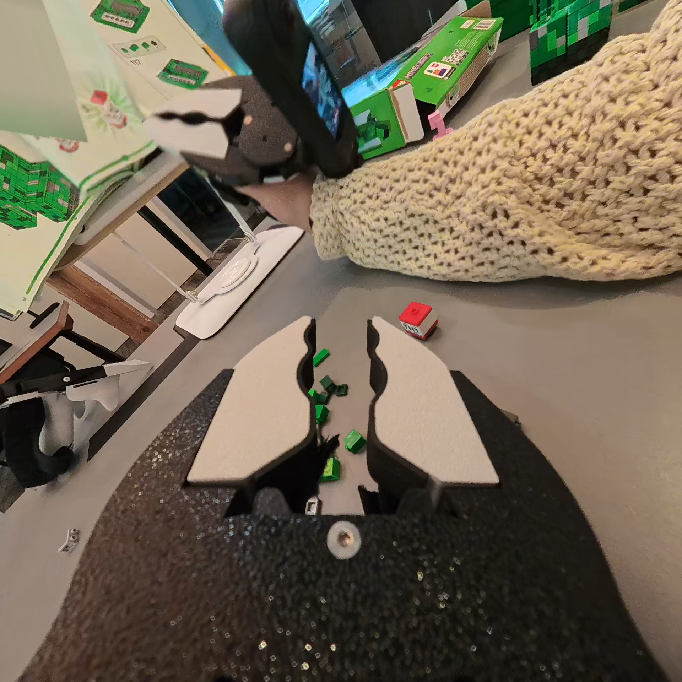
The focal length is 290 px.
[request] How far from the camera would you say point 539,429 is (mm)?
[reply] 130
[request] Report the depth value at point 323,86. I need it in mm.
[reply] 188
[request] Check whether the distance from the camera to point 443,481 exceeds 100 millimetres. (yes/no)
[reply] No
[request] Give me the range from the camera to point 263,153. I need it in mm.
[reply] 220
